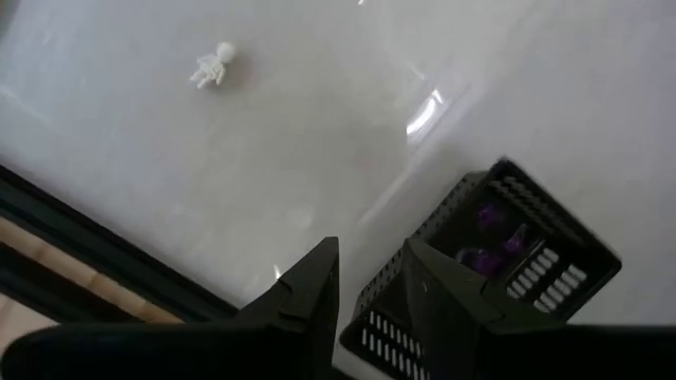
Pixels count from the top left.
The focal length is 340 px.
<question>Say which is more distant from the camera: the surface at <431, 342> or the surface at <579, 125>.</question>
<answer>The surface at <579, 125> is the farther one.</answer>
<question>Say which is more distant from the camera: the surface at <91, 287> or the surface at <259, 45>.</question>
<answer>The surface at <91, 287> is the farther one.</answer>
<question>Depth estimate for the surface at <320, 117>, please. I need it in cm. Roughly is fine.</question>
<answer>Approximately 24 centimeters.</answer>
